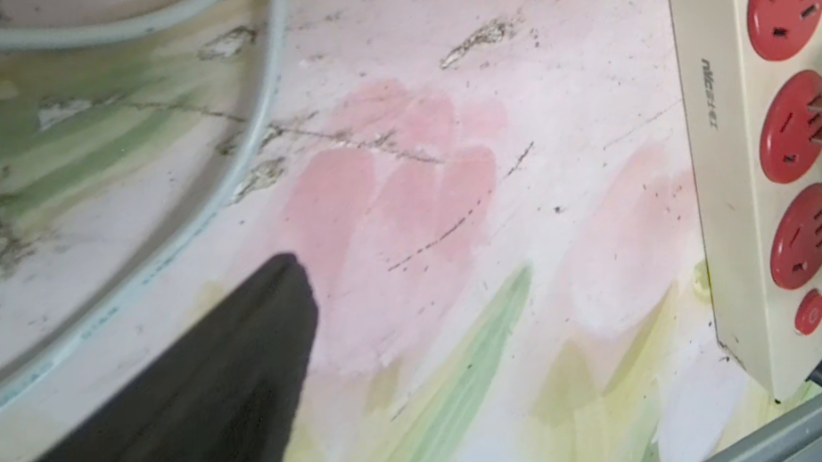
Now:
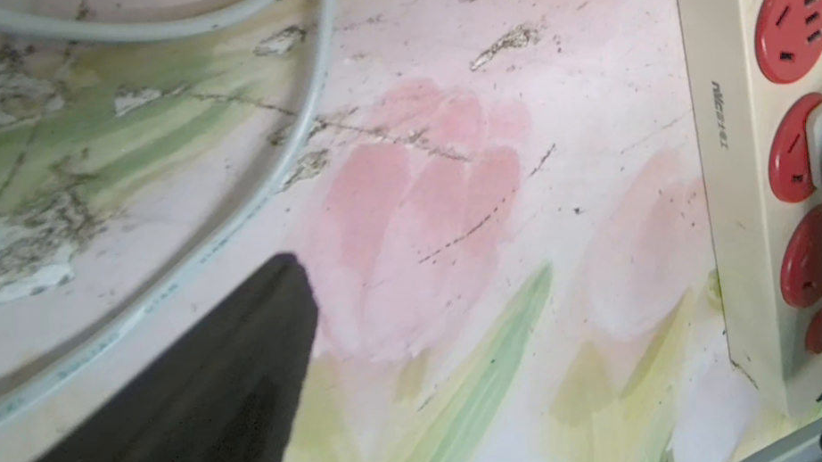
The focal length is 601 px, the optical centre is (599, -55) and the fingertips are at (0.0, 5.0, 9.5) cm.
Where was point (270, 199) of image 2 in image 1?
[220, 212]
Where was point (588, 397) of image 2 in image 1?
[571, 396]
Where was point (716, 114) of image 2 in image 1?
[705, 93]
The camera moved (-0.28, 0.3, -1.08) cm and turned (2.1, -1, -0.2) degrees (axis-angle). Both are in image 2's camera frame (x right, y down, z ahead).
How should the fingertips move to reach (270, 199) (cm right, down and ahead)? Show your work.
Match in image 1: (220, 212)
Lens distortion: small
Without the rotation = (220, 212) rotated by (-2.1, 1, 0.2) degrees = (227, 234)
Shift in x = 227 - 270 = -43 px
Pixels from centre = 227 - 599 = -372 px
Depth = (focal length * move right - pixels from centre * move ahead) / shift = (601 * (-0.28) - (-372) * (-1.08)) / (-43) = (-168.28 - 401.76) / (-43) = -570.04 / (-43) = 13.3 cm
Right of the camera ~ -7.3 cm
Down from the camera ~ 5.3 cm
Offset = (right, down, depth) - fingertips = (-7.3, 5.3, 13.3) - (0.0, 5.0, 9.5) = (-7.3, 0.3, 3.8) cm
Between the fingers? no
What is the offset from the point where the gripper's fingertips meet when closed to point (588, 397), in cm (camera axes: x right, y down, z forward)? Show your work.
Match in image 1: (571, 396)
Lens distortion: small
Without the rotation = (571, 396) rotated by (-2.1, 1, 0.2) degrees = (579, 431)
Shift in y = 431 - 397 = 34 px
Pixels from centre = 431 - (-55) = 486 px
Depth = (focal length * move down - pixels from centre * move ahead) / shift = (601 * 0.3 - 486 * (-1.08)) / 34 = (180.3 - (-524.88)) / 34 = 705.18 / 34 = 20.7 cm
Right of the camera ~ -0.3 cm
Down from the camera ~ 14.6 cm
Offset = (right, down, depth) - fingertips = (-0.3, 14.6, 20.7) - (0.0, 5.0, 9.5) = (-0.3, 9.6, 11.2) cm
Between the fingers? no
